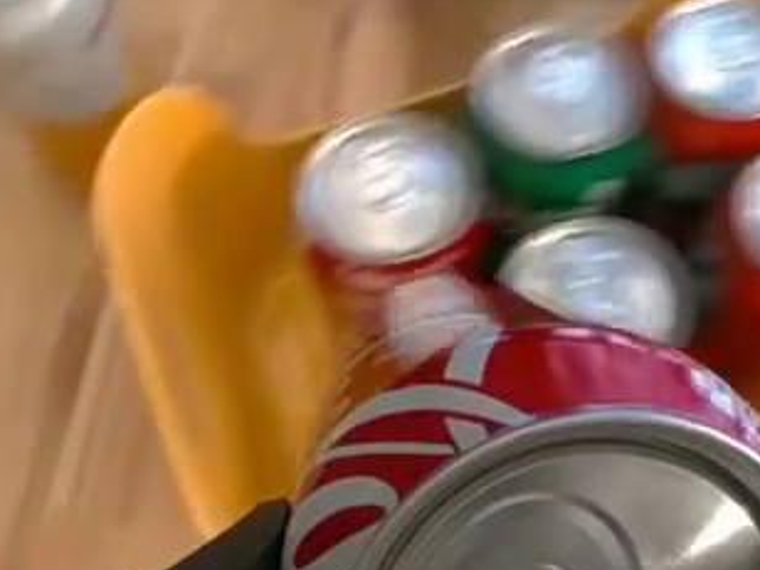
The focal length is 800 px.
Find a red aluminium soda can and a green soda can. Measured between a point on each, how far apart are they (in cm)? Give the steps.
Red aluminium soda can: pixel (731, 62), depth ≈ 27.7 cm
Green soda can: pixel (561, 136), depth ≈ 27.4 cm
Difference across the image ≈ 6.6 cm
Depth difference = 27.7 − 27.4 = 0.3 cm
Total distance = √(difference across the image² + depth difference²) = √(6.6² + 0.3²) = 6.6 cm
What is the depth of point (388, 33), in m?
0.428
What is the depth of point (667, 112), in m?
0.277
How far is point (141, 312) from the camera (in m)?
0.247
